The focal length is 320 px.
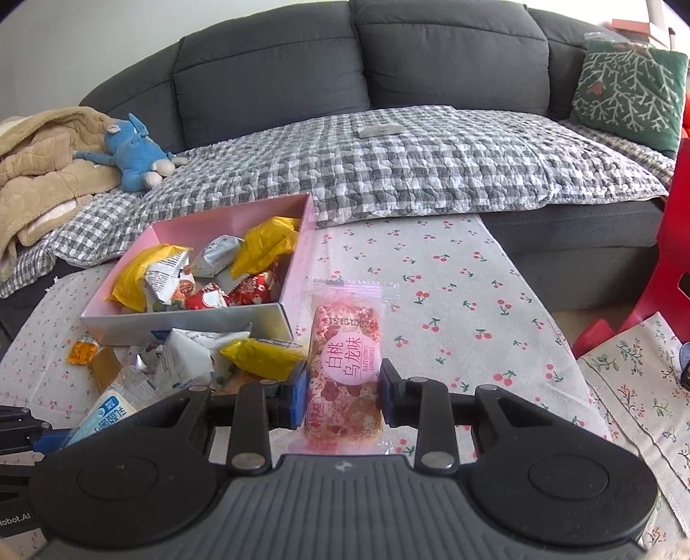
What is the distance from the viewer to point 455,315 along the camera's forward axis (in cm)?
26.3

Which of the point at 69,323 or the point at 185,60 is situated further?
the point at 185,60

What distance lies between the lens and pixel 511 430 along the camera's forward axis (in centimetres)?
6.2

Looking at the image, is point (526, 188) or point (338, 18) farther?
point (338, 18)

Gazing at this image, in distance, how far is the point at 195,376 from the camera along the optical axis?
0.640ft

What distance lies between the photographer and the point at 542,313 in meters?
0.248

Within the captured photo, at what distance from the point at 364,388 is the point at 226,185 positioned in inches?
16.82

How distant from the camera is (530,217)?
390 mm

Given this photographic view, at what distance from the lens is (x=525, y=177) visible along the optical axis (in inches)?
14.69

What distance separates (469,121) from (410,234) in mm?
390

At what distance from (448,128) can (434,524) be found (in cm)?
57.9

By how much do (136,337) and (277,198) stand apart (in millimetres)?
235

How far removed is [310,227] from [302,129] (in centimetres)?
45.8

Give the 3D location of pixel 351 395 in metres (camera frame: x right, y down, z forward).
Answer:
(0.004, 0.040, 0.121)

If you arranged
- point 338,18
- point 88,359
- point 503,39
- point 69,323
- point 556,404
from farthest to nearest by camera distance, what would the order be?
point 338,18 → point 503,39 → point 69,323 → point 88,359 → point 556,404

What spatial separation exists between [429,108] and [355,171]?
47.6 cm

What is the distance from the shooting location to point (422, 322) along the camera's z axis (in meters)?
0.263

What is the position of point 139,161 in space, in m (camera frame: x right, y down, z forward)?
(-0.521, -0.339, 0.656)

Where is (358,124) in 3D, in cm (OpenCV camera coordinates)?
(3.4, -35.8, 61.5)

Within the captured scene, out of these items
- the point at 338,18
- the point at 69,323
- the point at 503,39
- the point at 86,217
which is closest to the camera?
the point at 69,323

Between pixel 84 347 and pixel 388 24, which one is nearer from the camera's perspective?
pixel 84 347

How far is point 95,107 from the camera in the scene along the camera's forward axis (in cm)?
77.3

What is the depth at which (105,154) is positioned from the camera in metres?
0.705
